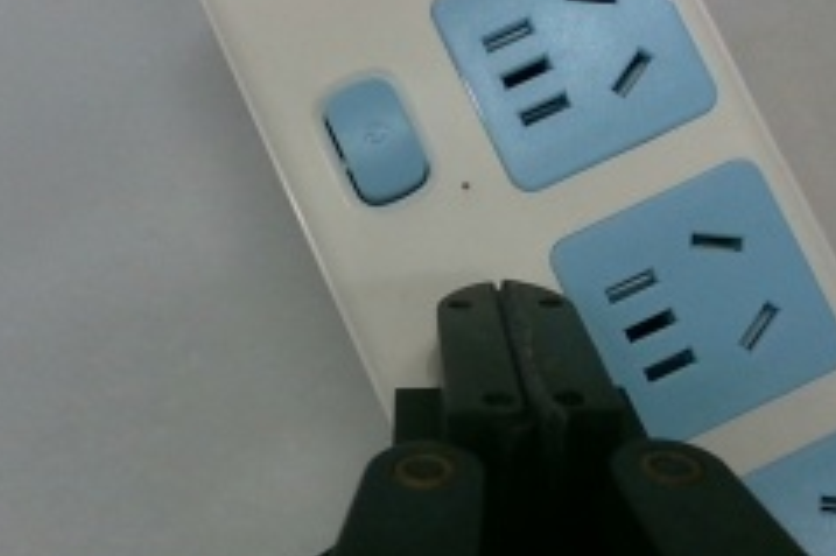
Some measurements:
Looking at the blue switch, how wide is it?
About 1.2 centimetres.
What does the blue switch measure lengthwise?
About 1.8 centimetres.
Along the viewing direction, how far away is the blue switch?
About 11.4 centimetres.
